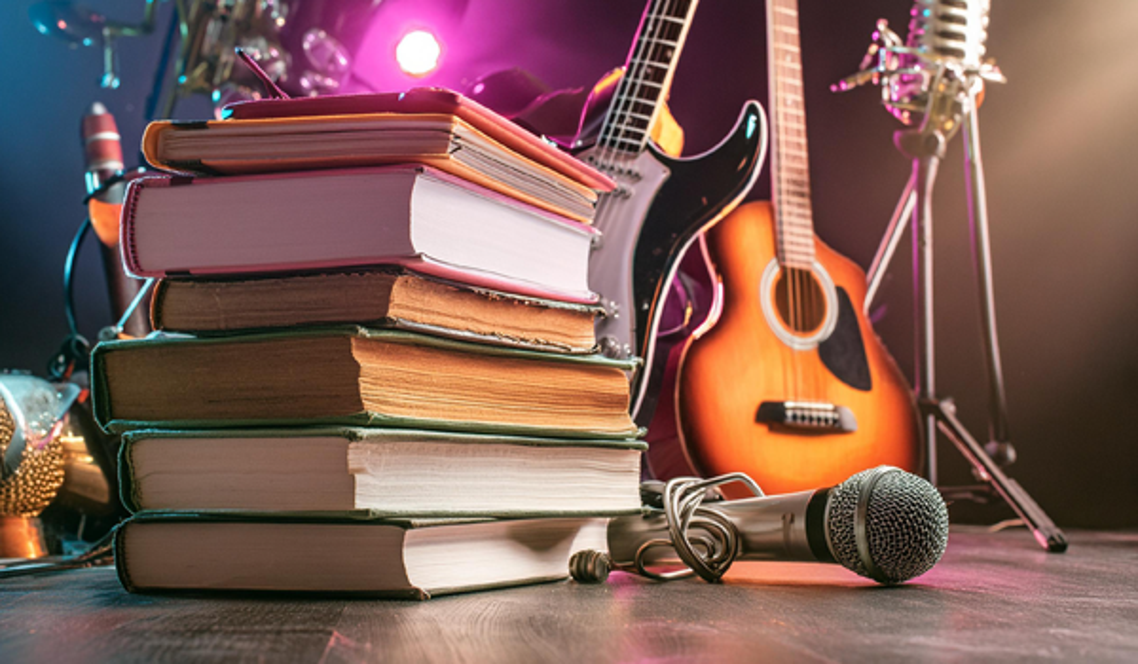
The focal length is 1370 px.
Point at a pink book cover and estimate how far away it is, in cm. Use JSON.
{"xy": [374, 260], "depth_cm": 57.9}
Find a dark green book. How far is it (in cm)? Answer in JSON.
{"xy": [357, 384], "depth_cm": 56.5}
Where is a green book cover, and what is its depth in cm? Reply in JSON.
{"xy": [330, 553], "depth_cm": 57.2}
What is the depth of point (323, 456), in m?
0.566
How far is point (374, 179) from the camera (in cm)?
58.3
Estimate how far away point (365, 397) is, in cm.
56.7
